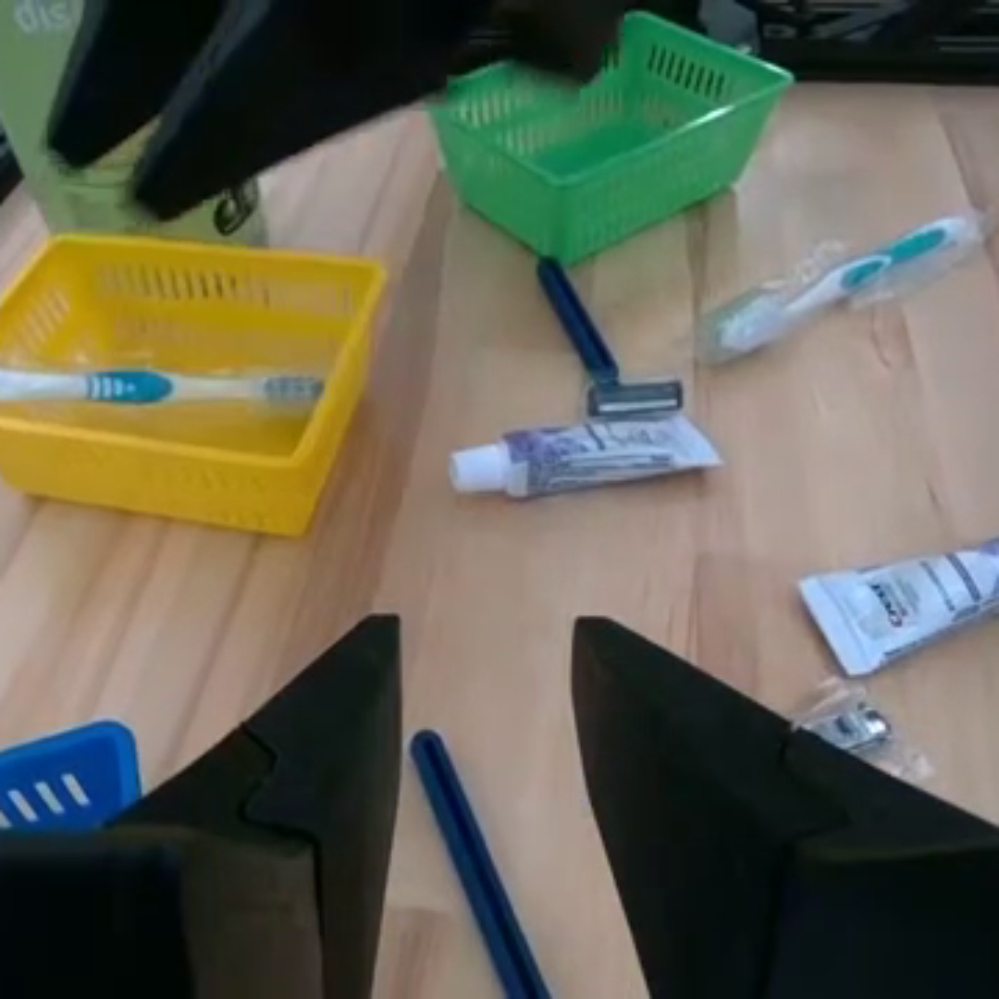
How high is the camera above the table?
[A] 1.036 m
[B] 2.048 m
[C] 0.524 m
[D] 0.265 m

D

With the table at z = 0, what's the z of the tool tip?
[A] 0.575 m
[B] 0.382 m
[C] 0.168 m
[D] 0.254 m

C

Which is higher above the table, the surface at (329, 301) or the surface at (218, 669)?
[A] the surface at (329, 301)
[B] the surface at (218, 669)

A

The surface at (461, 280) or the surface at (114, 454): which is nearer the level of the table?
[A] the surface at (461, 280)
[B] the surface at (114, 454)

A

